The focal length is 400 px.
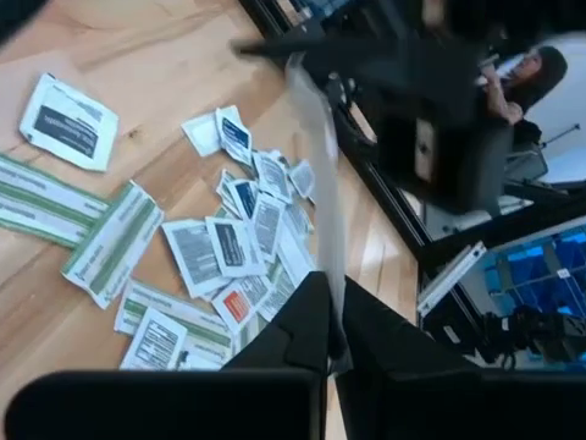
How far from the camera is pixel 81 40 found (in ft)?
0.95

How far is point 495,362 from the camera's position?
75.2cm

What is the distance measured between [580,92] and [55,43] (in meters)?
4.31

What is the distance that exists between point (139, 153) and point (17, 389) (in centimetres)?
17.0

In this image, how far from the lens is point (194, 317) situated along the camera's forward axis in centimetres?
27.2

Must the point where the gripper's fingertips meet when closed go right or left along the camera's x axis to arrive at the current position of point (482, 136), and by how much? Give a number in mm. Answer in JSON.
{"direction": "right", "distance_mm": 65}

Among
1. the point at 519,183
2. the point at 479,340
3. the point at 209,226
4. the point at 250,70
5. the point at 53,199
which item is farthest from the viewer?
the point at 479,340

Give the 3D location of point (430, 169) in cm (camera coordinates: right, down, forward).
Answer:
(6.1, -2.3, 17.6)

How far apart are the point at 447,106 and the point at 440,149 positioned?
31 millimetres

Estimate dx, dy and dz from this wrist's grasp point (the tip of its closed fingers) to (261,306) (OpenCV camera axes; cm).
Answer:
(-3.6, 5.1, 21.7)

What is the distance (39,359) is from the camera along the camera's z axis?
190mm

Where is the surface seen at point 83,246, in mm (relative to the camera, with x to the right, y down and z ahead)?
(-122, 15, 229)

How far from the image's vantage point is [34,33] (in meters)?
0.26

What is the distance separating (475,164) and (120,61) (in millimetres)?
280

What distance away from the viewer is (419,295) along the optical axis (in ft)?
2.02

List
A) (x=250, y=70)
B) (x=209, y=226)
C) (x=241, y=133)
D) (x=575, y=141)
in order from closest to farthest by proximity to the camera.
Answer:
(x=209, y=226) → (x=241, y=133) → (x=250, y=70) → (x=575, y=141)

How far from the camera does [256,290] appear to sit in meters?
0.33

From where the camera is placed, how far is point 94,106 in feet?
0.90

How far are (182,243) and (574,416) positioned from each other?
0.891 ft

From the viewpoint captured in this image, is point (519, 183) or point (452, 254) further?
point (452, 254)

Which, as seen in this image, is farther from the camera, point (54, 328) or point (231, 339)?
point (231, 339)

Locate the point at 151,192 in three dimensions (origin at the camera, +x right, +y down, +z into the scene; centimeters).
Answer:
(-10.2, -2.0, 28.6)

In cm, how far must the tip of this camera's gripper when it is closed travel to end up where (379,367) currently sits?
4.9

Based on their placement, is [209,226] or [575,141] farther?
[575,141]

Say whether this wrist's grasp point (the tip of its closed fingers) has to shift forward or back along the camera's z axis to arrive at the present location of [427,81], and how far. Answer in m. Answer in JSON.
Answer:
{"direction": "forward", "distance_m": 0.029}

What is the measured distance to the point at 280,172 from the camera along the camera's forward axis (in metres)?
0.42

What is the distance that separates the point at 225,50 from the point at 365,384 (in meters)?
0.45
